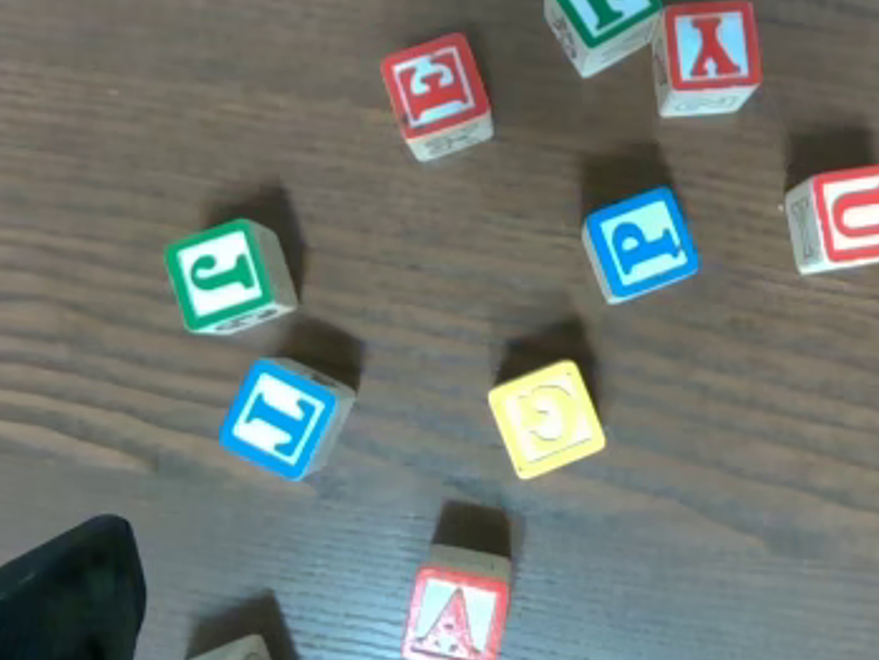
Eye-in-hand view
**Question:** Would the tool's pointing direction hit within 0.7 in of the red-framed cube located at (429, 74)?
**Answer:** no

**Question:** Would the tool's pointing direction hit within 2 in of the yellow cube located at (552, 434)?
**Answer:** no

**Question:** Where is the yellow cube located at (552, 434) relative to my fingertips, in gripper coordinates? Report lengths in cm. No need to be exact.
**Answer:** The fingertips will meet the yellow cube located at (552, 434) after a gripper-frame move of 1 cm to the right, 9 cm down and 14 cm forward.

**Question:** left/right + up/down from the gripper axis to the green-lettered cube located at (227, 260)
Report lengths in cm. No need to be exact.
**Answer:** The gripper should go 10 cm to the left and 4 cm down.

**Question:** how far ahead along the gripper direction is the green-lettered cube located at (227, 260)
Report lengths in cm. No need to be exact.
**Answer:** Roughly 17 cm ahead of the tips.

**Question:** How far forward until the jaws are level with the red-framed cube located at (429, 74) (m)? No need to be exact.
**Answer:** 0.20 m more.

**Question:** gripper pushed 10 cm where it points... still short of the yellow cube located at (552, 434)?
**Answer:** yes

